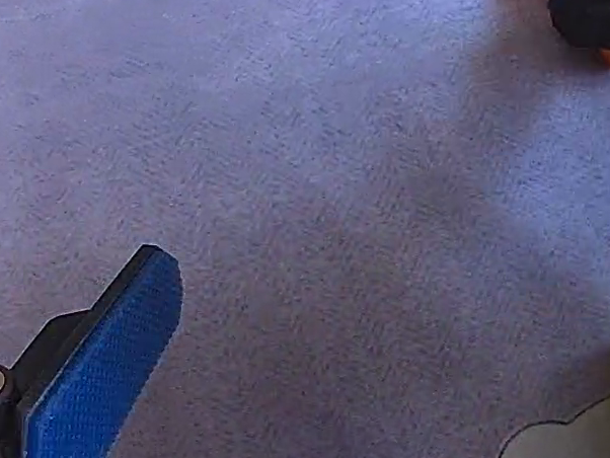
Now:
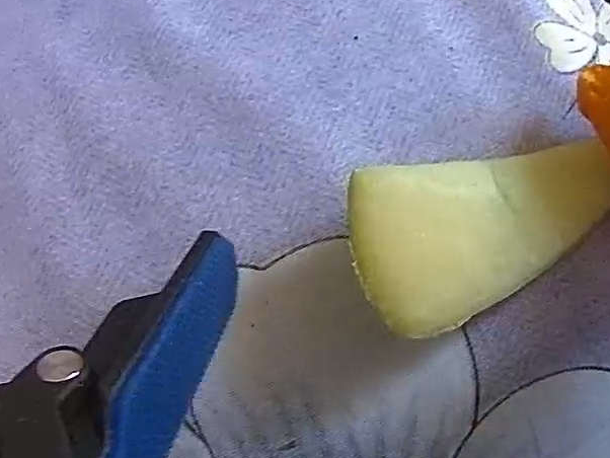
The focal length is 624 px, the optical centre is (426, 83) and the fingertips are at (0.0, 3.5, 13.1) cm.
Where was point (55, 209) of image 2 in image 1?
[348, 369]
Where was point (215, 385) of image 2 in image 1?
out of view
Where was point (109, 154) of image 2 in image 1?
[408, 311]
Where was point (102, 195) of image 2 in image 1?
[402, 354]
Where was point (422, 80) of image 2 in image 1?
out of view
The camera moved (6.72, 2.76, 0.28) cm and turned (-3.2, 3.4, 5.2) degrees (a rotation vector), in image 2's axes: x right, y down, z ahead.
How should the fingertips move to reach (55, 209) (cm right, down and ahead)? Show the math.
Same point in image 1: (348, 369)
Lens distortion: too large to triangulate
Depth ~ 12.5 cm
Right of the camera ~ -8.6 cm
Down from the camera ~ 2.9 cm
From the fingertips = (right, down, depth) - fingertips = (-8.6, 2.9, 12.5) - (0.0, 3.5, 13.1) = (-8.6, -0.6, -0.6) cm
Between the fingers? no
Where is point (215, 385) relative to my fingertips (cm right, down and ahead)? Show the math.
Same point in image 1: out of view, so can't triangulate
Depth ~ 11.3 cm
Right of the camera ~ -4.4 cm
Down from the camera ~ 6.2 cm
From the fingertips = (right, down, depth) - fingertips = (-4.4, 6.2, 11.3) - (0.0, 3.5, 13.1) = (-4.4, 2.7, -1.8) cm
Between the fingers? no
